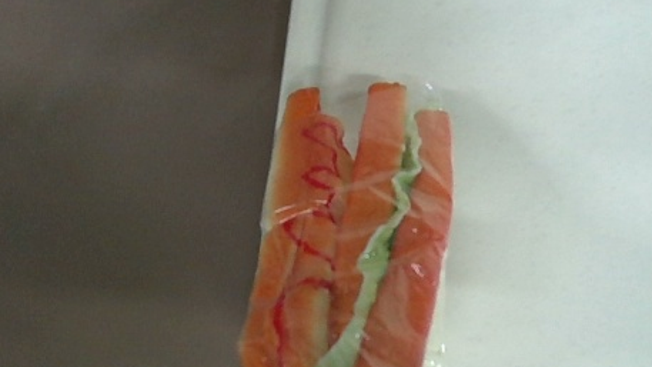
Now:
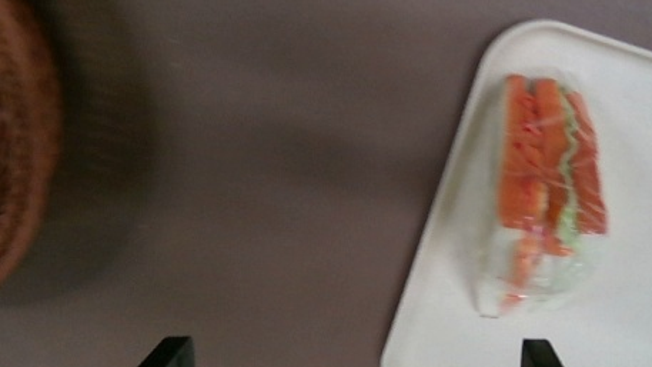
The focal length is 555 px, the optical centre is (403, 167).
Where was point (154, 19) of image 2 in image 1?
out of view
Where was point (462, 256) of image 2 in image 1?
hidden
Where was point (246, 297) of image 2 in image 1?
[38, 346]
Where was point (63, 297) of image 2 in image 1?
out of view
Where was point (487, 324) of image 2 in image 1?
hidden
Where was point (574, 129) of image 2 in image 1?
moved
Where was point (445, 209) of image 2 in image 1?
hidden
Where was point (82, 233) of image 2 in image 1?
out of view
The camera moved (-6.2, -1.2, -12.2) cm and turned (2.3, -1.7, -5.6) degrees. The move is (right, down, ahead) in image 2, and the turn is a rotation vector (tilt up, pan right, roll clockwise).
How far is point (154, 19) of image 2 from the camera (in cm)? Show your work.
Same point in image 1: out of view, so can't triangulate
Estimated depth ≈ 32.6 cm
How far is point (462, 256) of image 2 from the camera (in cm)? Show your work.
Same point in image 1: hidden, so can't triangulate
Estimated depth ≈ 34.8 cm
